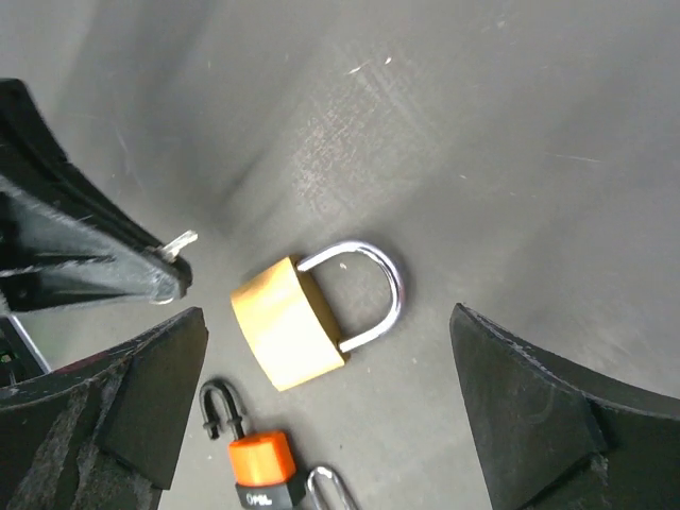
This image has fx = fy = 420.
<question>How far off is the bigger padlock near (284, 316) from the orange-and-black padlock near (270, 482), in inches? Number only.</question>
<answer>4.2</answer>
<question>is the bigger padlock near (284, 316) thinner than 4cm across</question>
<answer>No.</answer>
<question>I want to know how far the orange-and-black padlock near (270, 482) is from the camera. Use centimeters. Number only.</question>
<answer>25.0</answer>
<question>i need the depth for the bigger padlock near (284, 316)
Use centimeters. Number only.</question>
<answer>23.0</answer>
